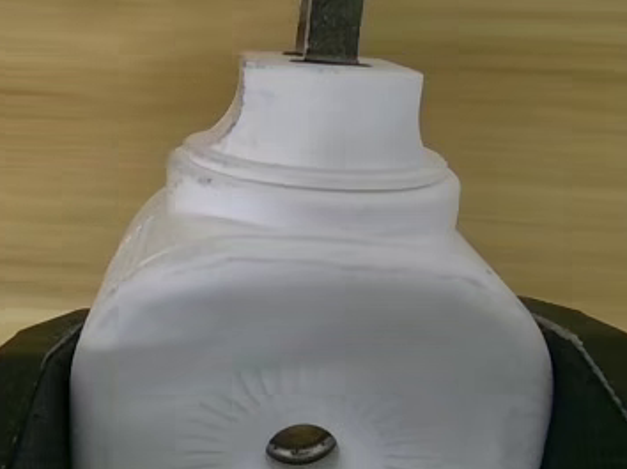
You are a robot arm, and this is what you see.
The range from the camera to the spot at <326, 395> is 7.9cm.
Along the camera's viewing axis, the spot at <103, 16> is 12.2cm out.
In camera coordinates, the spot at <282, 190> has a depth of 7.7cm.
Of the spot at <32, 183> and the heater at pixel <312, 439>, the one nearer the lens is the heater at pixel <312, 439>.
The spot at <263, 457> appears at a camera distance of 8.1cm.
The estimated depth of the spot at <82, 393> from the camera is 7.6cm.
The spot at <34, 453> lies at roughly 6.6cm from the camera.
